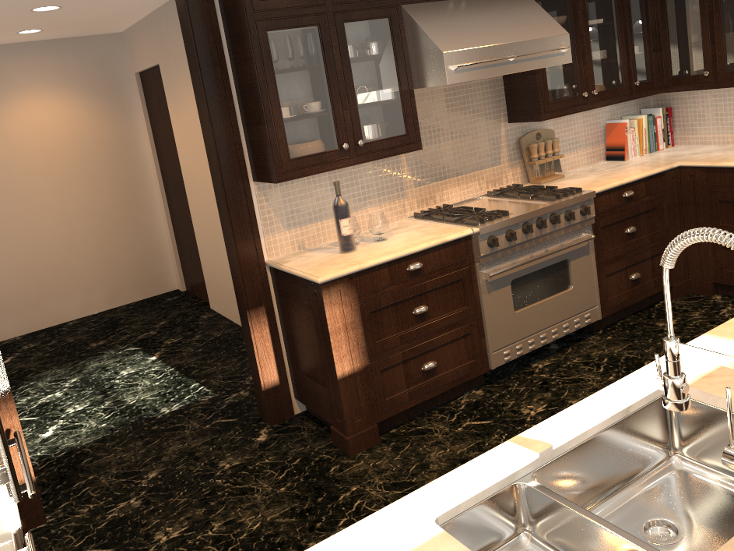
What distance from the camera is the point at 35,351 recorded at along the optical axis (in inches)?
232

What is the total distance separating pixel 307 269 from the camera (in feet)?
11.1

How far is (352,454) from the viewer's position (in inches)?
136

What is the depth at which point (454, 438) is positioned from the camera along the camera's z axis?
345cm

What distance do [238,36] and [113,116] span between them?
12.2 ft

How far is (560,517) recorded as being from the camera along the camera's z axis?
1.44m

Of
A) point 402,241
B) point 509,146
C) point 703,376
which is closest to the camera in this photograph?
point 703,376

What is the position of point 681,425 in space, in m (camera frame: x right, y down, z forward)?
(0.79, 0.37, 1.77)

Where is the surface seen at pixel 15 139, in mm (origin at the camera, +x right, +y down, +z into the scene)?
(-3158, -1224, 6103)

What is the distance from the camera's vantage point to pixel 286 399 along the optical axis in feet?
12.8

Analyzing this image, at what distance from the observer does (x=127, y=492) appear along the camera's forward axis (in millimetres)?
3475

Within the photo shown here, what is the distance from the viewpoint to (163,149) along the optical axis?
251 inches

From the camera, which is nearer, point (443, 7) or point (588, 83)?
point (443, 7)

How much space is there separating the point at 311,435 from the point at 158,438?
921 mm

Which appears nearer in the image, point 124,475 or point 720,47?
point 124,475

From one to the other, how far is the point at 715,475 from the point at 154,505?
251 cm

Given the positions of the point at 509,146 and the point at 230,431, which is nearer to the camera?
the point at 230,431

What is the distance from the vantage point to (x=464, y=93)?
167 inches

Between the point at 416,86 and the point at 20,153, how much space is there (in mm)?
4206

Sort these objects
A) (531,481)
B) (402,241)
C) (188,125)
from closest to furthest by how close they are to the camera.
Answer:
(531,481) → (402,241) → (188,125)

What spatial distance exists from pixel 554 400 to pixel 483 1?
2235 mm

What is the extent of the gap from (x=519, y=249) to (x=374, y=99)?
1.15m

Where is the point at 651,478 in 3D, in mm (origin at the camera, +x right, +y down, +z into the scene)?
(701, 494, 1747)
